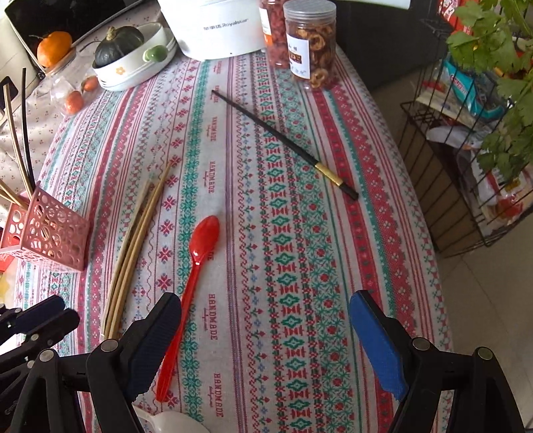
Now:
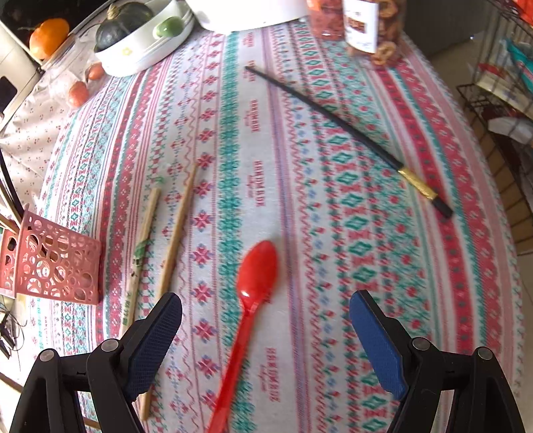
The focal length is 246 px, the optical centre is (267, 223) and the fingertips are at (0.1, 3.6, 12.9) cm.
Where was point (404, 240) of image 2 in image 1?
[315, 215]
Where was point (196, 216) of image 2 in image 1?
[165, 200]
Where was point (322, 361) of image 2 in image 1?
[250, 305]
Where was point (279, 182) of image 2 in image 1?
[226, 175]
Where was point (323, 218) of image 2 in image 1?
[255, 200]
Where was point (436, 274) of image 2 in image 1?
[341, 240]
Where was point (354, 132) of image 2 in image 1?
[284, 139]
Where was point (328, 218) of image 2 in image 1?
[258, 200]
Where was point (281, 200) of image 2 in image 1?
[226, 188]
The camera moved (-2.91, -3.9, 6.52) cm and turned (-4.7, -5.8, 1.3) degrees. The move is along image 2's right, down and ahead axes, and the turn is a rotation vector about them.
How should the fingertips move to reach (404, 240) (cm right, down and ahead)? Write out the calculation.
Match in image 1: (315, 215)
Lens distortion: too large to triangulate
Depth ≈ 15.1 cm
Right of the camera ≈ 9.5 cm
Down from the camera ≈ 1.1 cm
Offset = (right, down, depth) - fingertips = (9.5, 1.1, 15.1) - (0.1, 3.6, 12.9) = (9.4, -2.5, 2.2) cm
Is that point where the fingertips would close? no
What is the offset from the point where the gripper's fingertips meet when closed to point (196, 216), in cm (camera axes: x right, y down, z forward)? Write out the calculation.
Match in image 1: (165, 200)
Lens distortion: too large to triangulate
Depth ≈ 19.6 cm
Right of the camera = (x - centre x) · depth / focal length = (196 - 267) · 19.6 / 246 = -5.7 cm
Down from the camera = (y - centre y) · depth / focal length = (216 - 223) · 19.6 / 246 = -0.6 cm
Offset = (right, down, depth) - fingertips = (-5.7, -0.6, 19.6) - (0.1, 3.6, 12.9) = (-5.8, -4.2, 6.7) cm
Is that point where the fingertips would close? no
